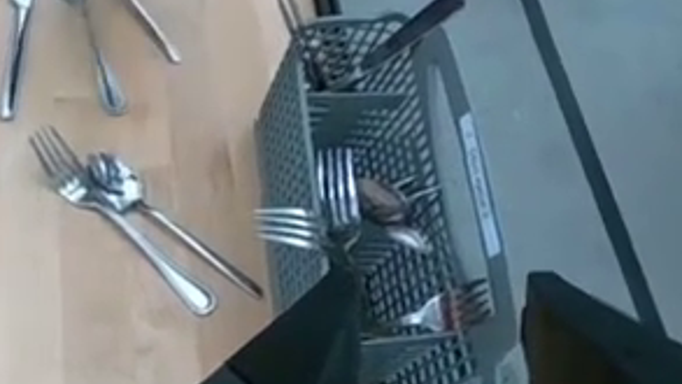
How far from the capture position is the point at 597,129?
82.65 inches

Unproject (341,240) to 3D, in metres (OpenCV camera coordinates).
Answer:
(0.001, 0.034, 0.526)

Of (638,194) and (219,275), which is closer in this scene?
(219,275)

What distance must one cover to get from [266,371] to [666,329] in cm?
197.2

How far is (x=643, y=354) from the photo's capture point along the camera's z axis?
7.7 centimetres

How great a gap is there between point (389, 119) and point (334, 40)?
7.6cm

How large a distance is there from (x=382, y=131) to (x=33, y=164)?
274 mm

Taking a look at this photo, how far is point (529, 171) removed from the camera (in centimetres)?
193.0

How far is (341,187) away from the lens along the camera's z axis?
0.523 metres

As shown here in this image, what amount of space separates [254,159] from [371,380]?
224 mm

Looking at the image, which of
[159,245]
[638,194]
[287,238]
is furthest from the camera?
[638,194]

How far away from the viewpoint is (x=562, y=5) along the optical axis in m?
2.317

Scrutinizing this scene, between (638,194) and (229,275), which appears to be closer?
(229,275)

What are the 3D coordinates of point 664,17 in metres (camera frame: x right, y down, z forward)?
(1.102, -0.594, 2.480)

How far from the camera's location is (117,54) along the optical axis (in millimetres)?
667

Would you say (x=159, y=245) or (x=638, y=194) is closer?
(x=159, y=245)

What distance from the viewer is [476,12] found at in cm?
216.1

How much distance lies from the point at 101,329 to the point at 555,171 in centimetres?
159.9

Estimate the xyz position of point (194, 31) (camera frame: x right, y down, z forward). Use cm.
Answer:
(-13.7, -15.2, 70.9)

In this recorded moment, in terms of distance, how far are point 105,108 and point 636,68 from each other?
2031 mm

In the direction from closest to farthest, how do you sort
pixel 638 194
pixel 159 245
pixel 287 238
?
pixel 287 238 < pixel 159 245 < pixel 638 194

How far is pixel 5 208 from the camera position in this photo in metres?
0.569

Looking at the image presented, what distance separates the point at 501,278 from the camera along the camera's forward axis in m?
0.458
